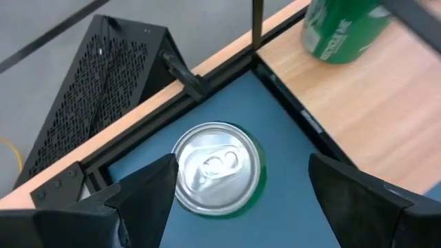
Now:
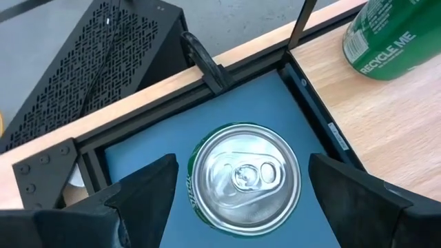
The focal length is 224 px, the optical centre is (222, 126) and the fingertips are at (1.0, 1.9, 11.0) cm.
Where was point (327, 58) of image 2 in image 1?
[291, 52]
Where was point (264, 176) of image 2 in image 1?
[227, 163]
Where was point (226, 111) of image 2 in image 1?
[210, 115]
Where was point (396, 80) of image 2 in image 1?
[355, 62]
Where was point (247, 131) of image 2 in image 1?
[210, 129]
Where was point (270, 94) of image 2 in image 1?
[249, 93]
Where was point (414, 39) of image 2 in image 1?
[351, 25]
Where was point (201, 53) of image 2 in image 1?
[179, 67]
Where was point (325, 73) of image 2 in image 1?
[291, 66]
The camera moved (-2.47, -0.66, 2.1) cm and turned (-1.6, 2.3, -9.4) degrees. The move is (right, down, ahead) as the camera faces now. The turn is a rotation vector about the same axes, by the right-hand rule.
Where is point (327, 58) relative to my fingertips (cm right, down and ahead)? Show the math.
Same point in image 1: (291, 52)
Lens distortion: small
With the camera's turn undone = (291, 52) rotated by (1.6, -2.3, 9.4) degrees = (293, 58)
Parallax in x = 293 − 327 = -34 px
Pixels from centre = 293 − 222 = 71 px
Depth = (focal length × move right − pixels from centre × move ahead) / parallax = (224 × (-2.47) − 71 × 2.1) / (-34) = (-553.28 − 149.1) / (-34) = -702.38 / (-34) = 20.7 cm
Right of the camera ≈ 9.8 cm
Down from the camera ≈ -6.3 cm
From the fingertips = (right, down, depth) − fingertips = (9.8, -6.3, 20.7) − (1.0, 1.9, 11.0) = (8.8, -8.2, 9.7) cm
Between the fingers? no
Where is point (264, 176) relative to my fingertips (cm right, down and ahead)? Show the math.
Same point in image 1: (227, 163)
Lens distortion: small
With the camera's turn undone = (227, 163) rotated by (1.6, -2.3, 9.4) degrees = (212, 156)
Parallax in x = 212 − 264 = -52 px
Pixels from centre = 212 − 222 = -10 px
Depth = (focal length × move right − pixels from centre × move ahead) / parallax = (224 × (-2.47) − (-10) × 2.1) / (-52) = (-553.28 − (-21)) / (-52) = -532.28 / (-52) = 10.2 cm
Right of the camera = (x − centre x) × depth / focal length = (264 − 222) × 10.2 / 224 = 1.9 cm
Down from the camera = (y − centre y) × depth / focal length = (176 − 126) × 10.2 / 224 = 2.3 cm
From the fingertips = (right, down, depth) − fingertips = (1.9, 2.3, 10.2) − (1.0, 1.9, 11.0) = (0.9, 0.4, -0.8) cm
Between the fingers? yes
